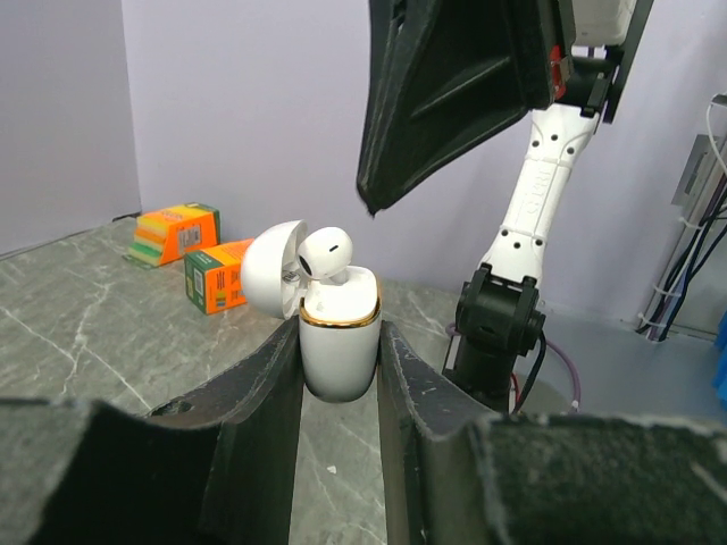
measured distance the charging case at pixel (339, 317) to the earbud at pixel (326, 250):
0.029 m
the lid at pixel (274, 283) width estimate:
0.018 m
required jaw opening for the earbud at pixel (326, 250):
0.017 m
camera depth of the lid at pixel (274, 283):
0.129 m
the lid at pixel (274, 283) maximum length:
0.028 m
